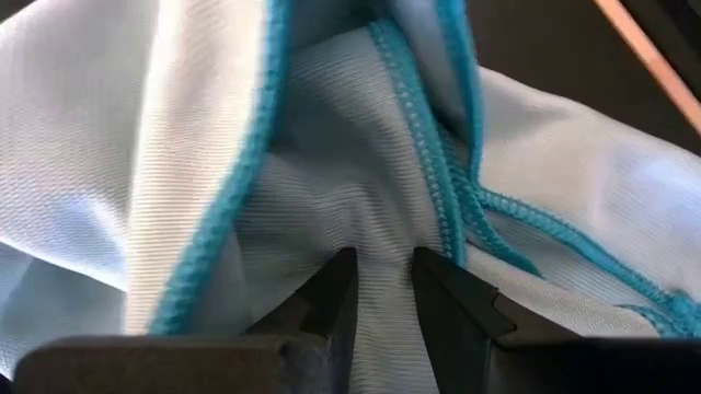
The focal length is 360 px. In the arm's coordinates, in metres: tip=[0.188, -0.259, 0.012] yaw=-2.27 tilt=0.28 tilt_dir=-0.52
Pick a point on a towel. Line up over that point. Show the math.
Towel: at (378, 234)
Spot straight below the gripper: (386, 262)
Error right in the image ≈ -0.003 m
Error up in the image ≈ 0.009 m
Image right, in the arm's axes = (cos(yaw), sin(yaw)) = (cos(-2.27), sin(-2.27)) = (-0.644, -0.765)
Image up, in the arm's axes = (-sin(yaw), cos(yaw)) = (0.765, -0.644)
Move = error right × image right + error up × image up = -0.003 × (-0.644, -0.765) + 0.009 × (0.765, -0.644) = (0.009, -0.004) m
Goal = tip + move = (0.188, -0.259) + (0.009, -0.004) = (0.197, -0.263) m
Distance to move = √(0.009² + (-0.004)²) = 0.010 m
Lined up to begin with (within 0.02 m)? 0.010 < 0.02, so yes
